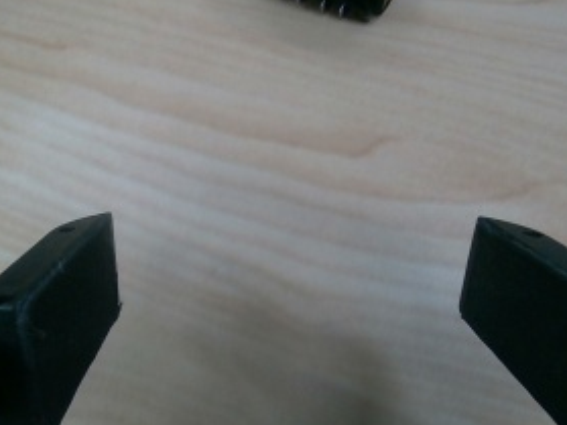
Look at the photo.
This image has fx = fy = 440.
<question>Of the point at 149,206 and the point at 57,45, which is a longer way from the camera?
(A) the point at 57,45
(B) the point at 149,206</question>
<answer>A</answer>
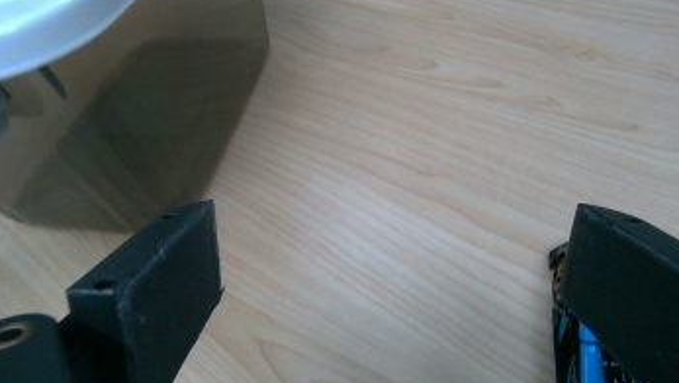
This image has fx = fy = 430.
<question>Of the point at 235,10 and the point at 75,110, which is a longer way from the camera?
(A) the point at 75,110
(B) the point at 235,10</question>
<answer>B</answer>
